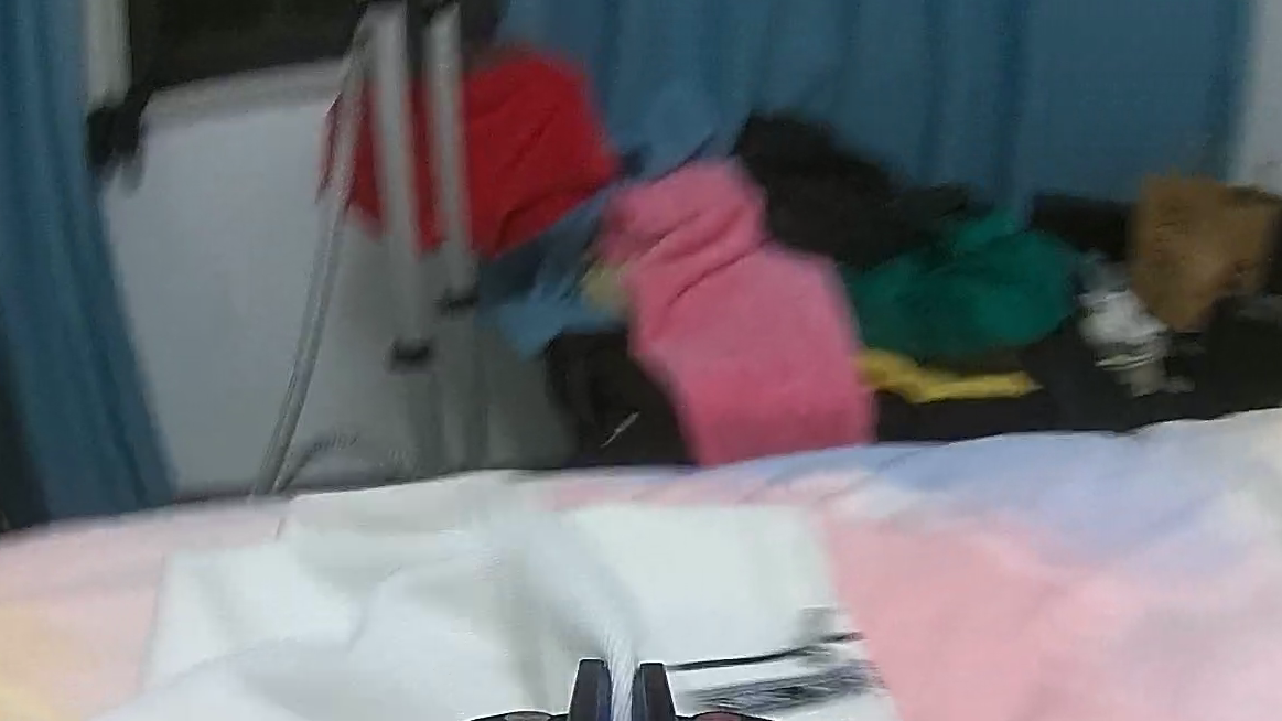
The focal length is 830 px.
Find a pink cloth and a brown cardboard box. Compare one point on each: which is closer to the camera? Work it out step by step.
Pink cloth: at (739, 326), depth ≈ 103.7 cm
Brown cardboard box: at (1198, 237), depth ≈ 117.5 cm
Depths: 103.7 < 117.5
Answer: pink cloth
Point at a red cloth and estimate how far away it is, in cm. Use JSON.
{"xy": [537, 142], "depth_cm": 108.3}
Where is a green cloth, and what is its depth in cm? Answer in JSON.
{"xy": [990, 282], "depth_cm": 103.2}
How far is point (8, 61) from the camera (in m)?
1.154
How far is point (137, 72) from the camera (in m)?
1.331
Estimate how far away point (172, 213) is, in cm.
142.6
